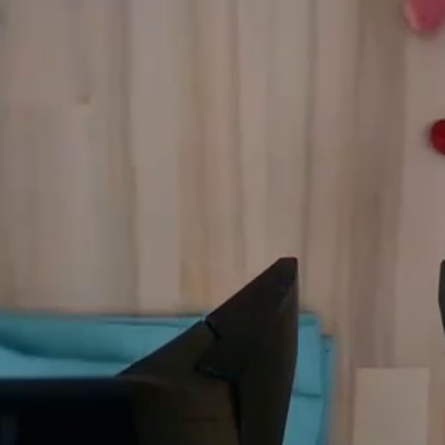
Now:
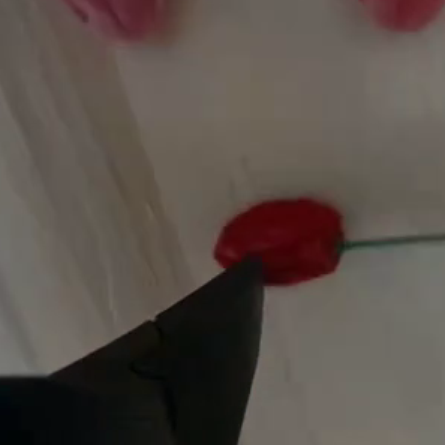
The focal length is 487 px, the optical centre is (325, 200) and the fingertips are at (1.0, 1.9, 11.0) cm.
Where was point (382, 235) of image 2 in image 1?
out of view
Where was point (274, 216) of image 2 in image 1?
out of view
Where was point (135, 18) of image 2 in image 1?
[427, 30]
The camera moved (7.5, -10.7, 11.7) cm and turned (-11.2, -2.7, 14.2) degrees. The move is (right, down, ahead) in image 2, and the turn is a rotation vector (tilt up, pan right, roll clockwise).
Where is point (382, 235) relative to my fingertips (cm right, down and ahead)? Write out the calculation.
In image 1: out of view, so can't triangulate
Depth ≈ 12.7 cm
Right of the camera = (x - centre x) × depth / focal length = (382 - 325) × 12.7 / 487 = 1.5 cm
Down from the camera = (y - centre y) × depth / focal length = (235 - 200) × 12.7 / 487 = 0.9 cm
Offset = (right, down, depth) - fingertips = (1.5, 0.9, 12.7) - (1.0, 1.9, 11.0) = (0.5, -1.0, 1.7) cm
Would closing now pinch that exact spot? no
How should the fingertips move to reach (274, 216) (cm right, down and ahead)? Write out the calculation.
In image 1: out of view, so can't triangulate
Depth ≈ 11.7 cm
Right of the camera = (x - centre x) × depth / focal length = (274 - 325) × 11.7 / 487 = -1.2 cm
Down from the camera = (y - centre y) × depth / focal length = (216 - 200) × 11.7 / 487 = 0.4 cm
Offset = (right, down, depth) - fingertips = (-1.2, 0.4, 11.7) - (1.0, 1.9, 11.0) = (-2.2, -1.5, 0.7) cm
Would closing now pinch that exact spot? maybe
